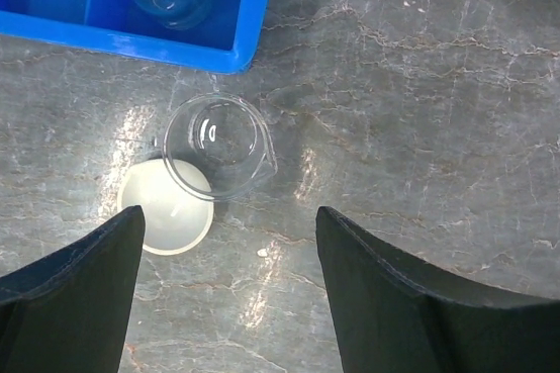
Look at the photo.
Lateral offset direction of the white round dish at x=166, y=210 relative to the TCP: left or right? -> left
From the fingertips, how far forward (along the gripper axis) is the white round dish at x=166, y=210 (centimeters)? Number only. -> 6.8
